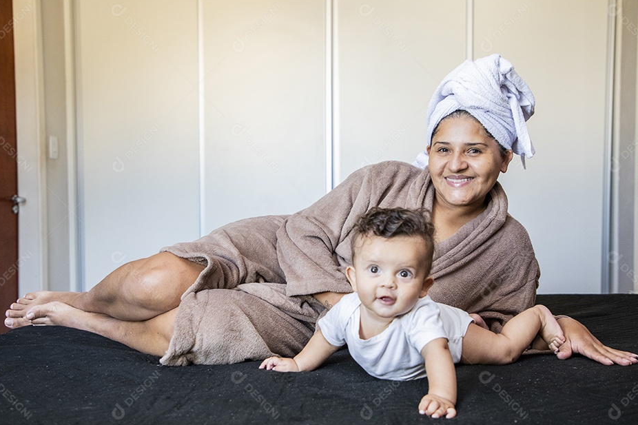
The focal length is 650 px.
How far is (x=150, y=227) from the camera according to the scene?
152 inches

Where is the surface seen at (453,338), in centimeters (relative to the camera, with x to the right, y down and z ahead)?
(28, 26, 135)

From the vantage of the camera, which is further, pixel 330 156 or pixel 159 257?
pixel 330 156

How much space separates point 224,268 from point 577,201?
258 cm

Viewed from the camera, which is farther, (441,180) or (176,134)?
(176,134)

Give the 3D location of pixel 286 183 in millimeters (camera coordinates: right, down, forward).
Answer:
(-189, -168, 3762)

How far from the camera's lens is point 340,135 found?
12.2 feet

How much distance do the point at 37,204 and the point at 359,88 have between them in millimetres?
1885

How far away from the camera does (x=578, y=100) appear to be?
141 inches

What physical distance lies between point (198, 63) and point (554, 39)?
6.62 ft

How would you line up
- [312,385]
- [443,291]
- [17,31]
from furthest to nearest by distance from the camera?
1. [17,31]
2. [443,291]
3. [312,385]

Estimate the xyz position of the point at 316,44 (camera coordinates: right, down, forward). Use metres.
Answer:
(-0.01, -0.96, 3.72)

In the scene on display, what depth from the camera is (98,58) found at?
3857mm

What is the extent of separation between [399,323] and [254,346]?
38 centimetres

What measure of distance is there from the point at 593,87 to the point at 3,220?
10.6 feet

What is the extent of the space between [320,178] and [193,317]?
7.69 ft

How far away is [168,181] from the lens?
3840mm

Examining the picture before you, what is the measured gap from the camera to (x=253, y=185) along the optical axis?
3785 millimetres

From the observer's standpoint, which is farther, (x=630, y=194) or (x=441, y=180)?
(x=630, y=194)

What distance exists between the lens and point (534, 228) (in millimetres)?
3647

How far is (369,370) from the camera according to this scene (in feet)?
4.37

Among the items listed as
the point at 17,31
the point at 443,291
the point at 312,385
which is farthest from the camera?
the point at 17,31

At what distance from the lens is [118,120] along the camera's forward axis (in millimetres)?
3862
